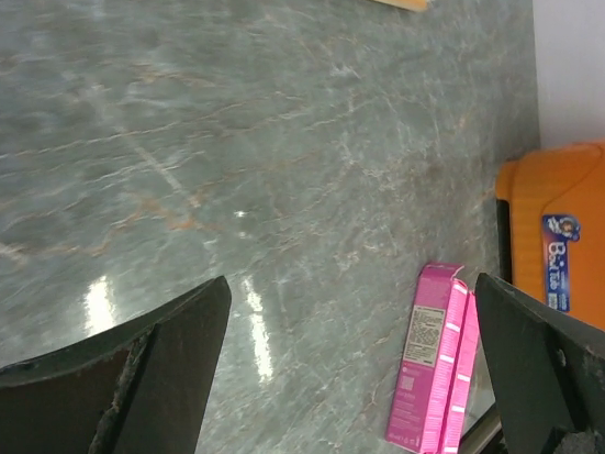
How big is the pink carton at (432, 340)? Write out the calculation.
True span ≈ 17.5 cm
Edges: (410, 450), (449, 263)
Apparent span = √((449 - 410)² + (450 - 263)²) = 191 px
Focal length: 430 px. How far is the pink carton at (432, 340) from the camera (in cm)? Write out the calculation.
Distance from the camera = focal length × true span / apparent span = 430 × 17.5 / 191 = 39.4 cm
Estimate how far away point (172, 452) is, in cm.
10.3
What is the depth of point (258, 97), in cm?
28.9
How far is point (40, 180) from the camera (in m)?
0.198
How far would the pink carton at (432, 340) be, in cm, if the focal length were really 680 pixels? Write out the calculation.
Distance from the camera = focal length × true span / apparent span = 680 × 17.5 / 191 = 62.3 cm
